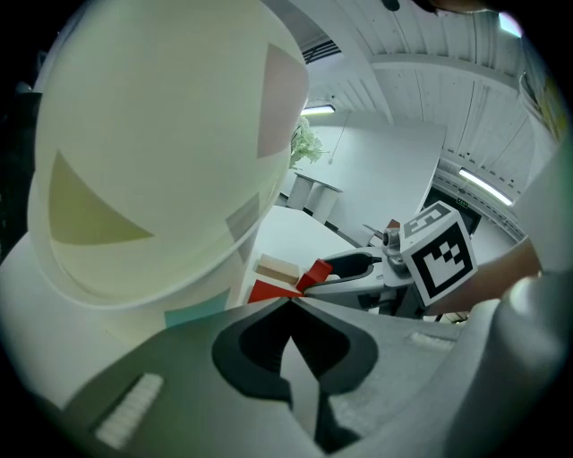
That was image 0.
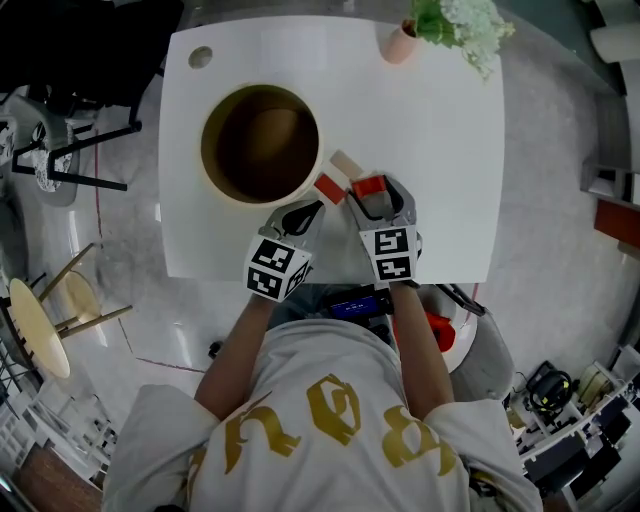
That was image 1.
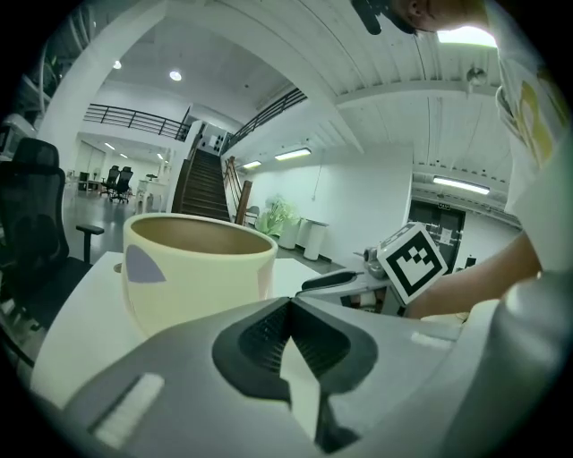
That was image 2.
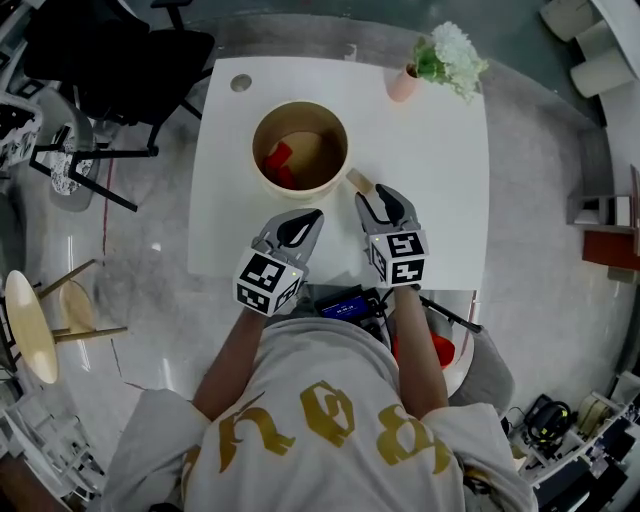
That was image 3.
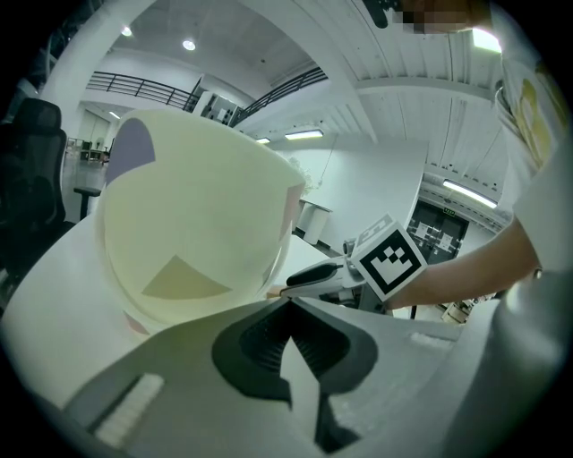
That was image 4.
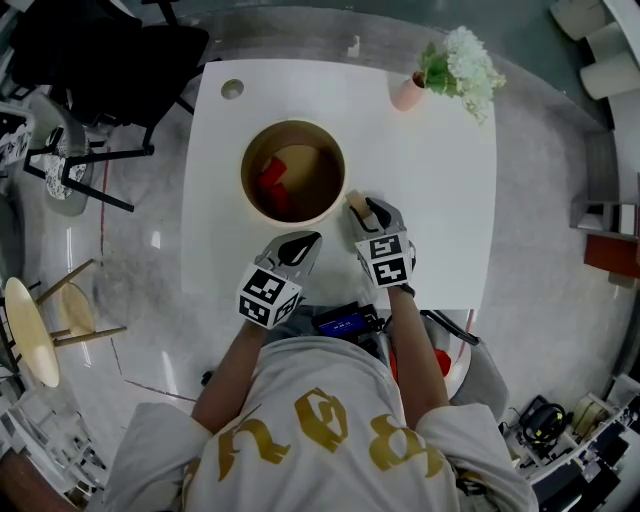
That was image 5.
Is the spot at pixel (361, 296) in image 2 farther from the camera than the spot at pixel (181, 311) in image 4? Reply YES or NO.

YES

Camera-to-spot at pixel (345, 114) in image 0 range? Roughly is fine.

7 feet

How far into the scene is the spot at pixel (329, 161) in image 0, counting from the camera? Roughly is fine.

8 feet

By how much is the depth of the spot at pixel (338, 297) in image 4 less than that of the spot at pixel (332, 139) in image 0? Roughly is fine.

8 feet

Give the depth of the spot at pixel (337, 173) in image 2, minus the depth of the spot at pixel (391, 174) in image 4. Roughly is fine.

2 feet

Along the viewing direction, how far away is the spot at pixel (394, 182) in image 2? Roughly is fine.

6 feet

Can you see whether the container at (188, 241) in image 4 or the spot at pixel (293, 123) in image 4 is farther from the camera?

The spot at pixel (293, 123) in image 4

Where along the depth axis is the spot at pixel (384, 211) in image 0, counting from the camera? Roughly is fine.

6 feet

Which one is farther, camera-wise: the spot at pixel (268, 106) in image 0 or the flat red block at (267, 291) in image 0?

The flat red block at (267, 291) in image 0

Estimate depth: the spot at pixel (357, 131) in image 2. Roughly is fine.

6 feet

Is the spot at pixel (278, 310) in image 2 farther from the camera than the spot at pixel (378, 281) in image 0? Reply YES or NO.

NO

